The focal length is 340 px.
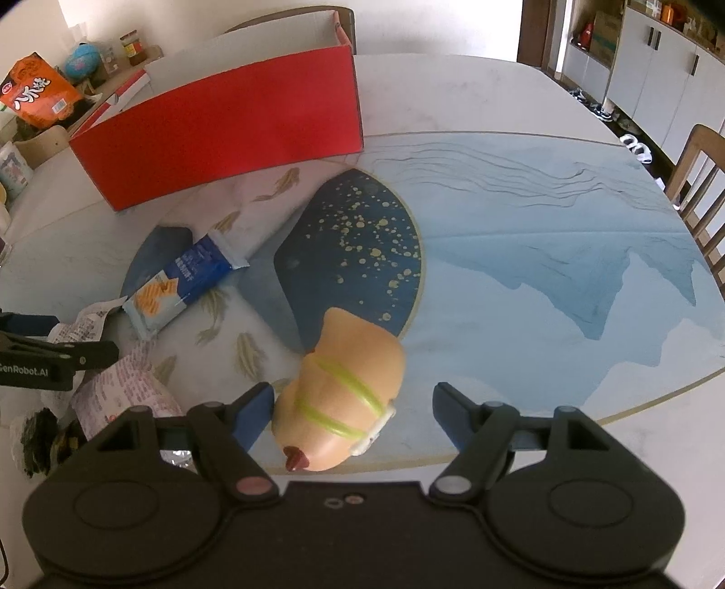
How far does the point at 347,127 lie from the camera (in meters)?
0.260

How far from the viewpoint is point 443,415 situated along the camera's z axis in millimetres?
113

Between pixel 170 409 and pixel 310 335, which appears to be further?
pixel 310 335

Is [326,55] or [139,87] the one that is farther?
[139,87]

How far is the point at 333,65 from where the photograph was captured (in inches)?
8.12

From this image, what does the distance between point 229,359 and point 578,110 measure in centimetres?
50.7

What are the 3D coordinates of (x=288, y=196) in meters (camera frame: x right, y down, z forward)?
(-0.056, -0.091, 0.264)

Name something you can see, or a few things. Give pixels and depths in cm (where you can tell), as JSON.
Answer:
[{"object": "pink-printed clear packet", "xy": [127, 385]}, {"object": "orange snack bag", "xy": [41, 91]}, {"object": "patterned table", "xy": [544, 227], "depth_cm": 22.4}]

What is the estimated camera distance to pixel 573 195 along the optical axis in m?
0.241

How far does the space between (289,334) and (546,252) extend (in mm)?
186

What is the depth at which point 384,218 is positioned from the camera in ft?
0.787

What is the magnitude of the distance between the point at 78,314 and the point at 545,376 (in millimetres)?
364

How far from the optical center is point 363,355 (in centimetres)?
11.6

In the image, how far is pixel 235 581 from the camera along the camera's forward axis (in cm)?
3.3

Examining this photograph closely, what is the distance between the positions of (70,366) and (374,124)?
338 millimetres

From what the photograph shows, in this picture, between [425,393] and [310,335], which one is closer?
[425,393]

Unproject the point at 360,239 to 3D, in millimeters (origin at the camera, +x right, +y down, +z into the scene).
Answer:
(3, -47, 231)

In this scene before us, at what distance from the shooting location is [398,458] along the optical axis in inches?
6.19
